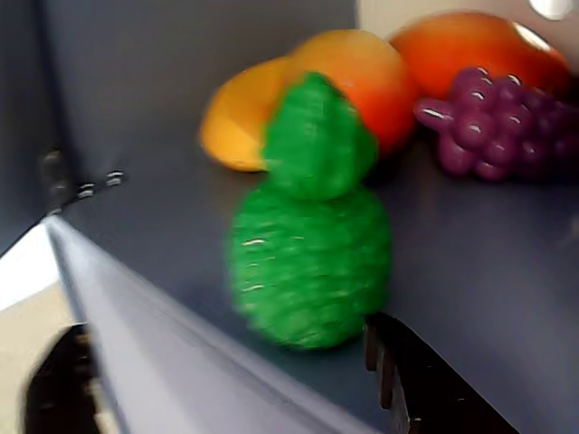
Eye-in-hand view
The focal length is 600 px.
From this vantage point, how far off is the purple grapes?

25 centimetres

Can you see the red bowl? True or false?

false

